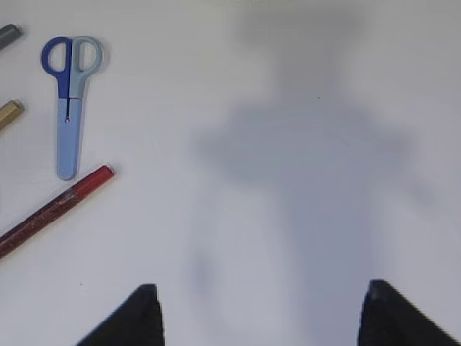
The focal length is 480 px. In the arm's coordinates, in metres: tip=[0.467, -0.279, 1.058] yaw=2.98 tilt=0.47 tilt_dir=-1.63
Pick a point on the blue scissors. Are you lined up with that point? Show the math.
Blue scissors: at (70, 107)
Spot straight below the gripper: (268, 239)
Offset right in the picture ~ -0.166 m
Offset up in the picture ~ 0.112 m
Picture right, in the arm's axes = (cos(yaw), sin(yaw)) = (cos(2.98), sin(2.98)) = (-0.987, 0.161)
Picture up, in the arm's axes = (-sin(yaw), cos(yaw)) = (-0.161, -0.987)
Move = offset right * picture right + offset up * picture up = -0.166 * (-0.987, 0.161) + 0.112 * (-0.161, -0.987) = (0.146, -0.137) m
Goal = tip + move = (0.467, -0.279) + (0.146, -0.137) = (0.613, -0.416) m
Distance to move = sqrt(0.146**2 + (-0.137)**2) = 0.200 m
Lined up (within 0.02 m)? 0.200 >= 0.02, so no
